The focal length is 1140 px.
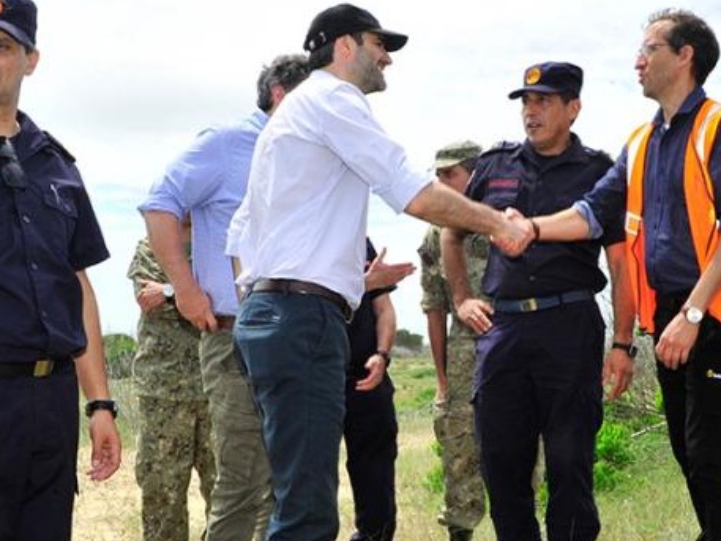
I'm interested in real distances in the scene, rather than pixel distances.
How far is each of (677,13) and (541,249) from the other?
1.09 m

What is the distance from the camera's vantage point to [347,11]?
12.5 ft

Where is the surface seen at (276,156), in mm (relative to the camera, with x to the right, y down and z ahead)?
(-260, -356, 3642)

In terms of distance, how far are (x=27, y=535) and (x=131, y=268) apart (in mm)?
2730

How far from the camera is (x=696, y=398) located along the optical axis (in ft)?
13.8

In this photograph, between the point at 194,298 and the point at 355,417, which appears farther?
the point at 355,417

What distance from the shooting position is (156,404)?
19.0ft

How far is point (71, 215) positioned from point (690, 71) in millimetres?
2405

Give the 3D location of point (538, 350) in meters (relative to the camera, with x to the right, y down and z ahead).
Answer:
(0.73, 0.33, 4.64)

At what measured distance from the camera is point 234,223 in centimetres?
424

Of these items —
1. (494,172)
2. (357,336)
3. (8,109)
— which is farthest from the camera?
(357,336)

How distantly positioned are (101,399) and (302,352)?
81 centimetres

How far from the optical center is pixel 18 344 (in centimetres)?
334

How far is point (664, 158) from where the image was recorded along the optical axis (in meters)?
4.41

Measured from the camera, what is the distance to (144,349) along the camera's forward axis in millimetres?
5866

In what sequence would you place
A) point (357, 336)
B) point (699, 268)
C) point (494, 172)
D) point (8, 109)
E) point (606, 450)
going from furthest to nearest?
point (606, 450) → point (357, 336) → point (494, 172) → point (699, 268) → point (8, 109)

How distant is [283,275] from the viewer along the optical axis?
11.7 ft

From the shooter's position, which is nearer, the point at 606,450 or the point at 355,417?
the point at 355,417

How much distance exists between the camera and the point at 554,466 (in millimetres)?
4622

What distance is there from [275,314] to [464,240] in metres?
2.47

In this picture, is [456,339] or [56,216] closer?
[56,216]

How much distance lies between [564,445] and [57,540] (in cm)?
208

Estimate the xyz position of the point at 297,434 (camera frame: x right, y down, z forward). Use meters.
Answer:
(-0.19, 0.50, 3.49)
